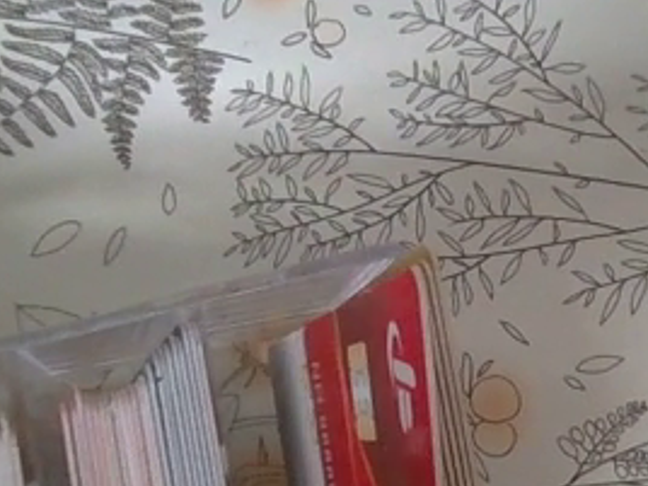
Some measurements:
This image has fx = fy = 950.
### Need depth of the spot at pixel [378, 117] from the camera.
8.0 inches

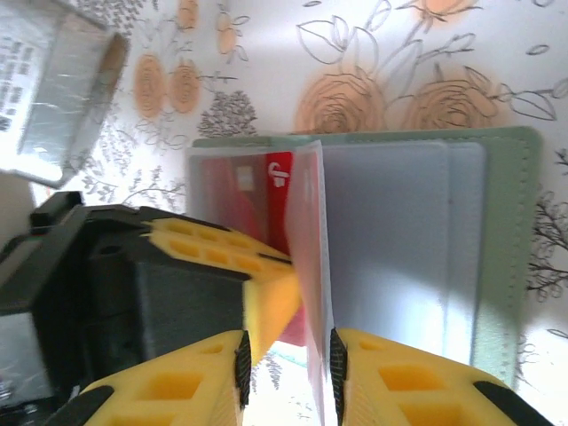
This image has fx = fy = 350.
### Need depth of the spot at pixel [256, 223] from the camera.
6.2 inches

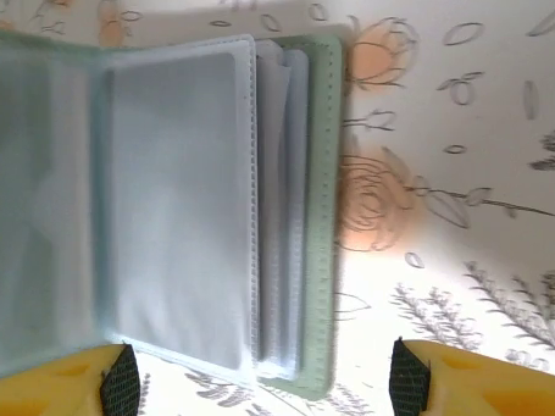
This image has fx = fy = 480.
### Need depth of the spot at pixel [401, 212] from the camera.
4.9 inches

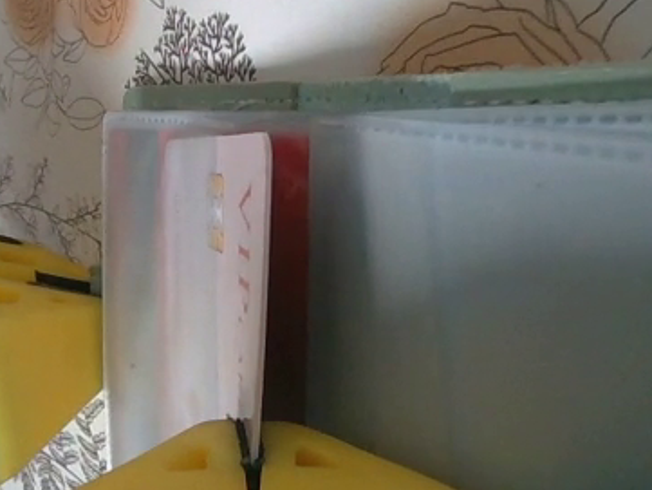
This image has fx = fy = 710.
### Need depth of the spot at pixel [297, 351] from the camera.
4.5 inches

